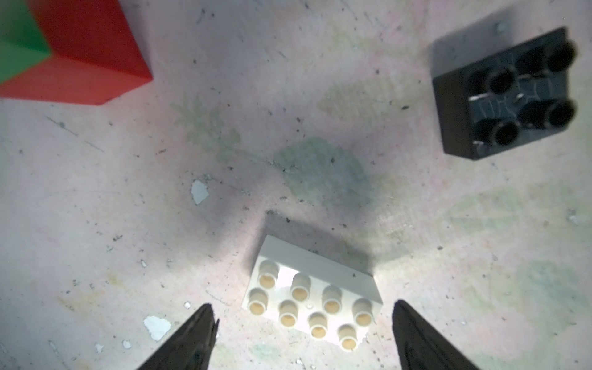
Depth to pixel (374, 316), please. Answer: About 10 centimeters.
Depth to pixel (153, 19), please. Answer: About 9 centimeters.
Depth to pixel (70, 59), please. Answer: About 7 centimeters.
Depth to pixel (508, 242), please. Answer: About 10 centimeters.
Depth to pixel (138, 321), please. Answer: About 14 centimeters.
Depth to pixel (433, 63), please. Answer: About 9 centimeters.
